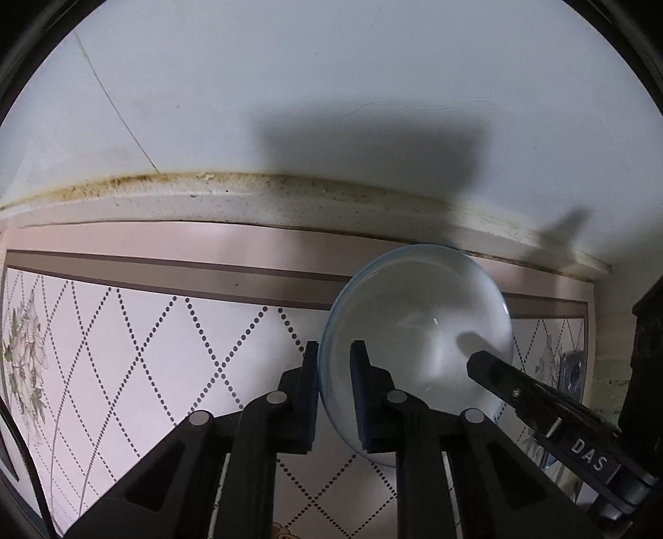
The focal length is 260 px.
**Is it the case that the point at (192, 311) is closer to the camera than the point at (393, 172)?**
No.

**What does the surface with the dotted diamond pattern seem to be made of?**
It looks like glazed ceramic tile.

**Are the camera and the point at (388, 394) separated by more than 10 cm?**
No.

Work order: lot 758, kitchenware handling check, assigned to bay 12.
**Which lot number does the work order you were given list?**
The work order lists lot 758.

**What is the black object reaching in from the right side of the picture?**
It looks like another gripper, with the letters DAS on it.

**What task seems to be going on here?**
A bowl seems to be being held and handled with grippers.

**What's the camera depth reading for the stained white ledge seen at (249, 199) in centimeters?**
13.9 cm.

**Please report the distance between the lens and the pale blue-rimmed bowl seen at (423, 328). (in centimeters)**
16.1 cm.

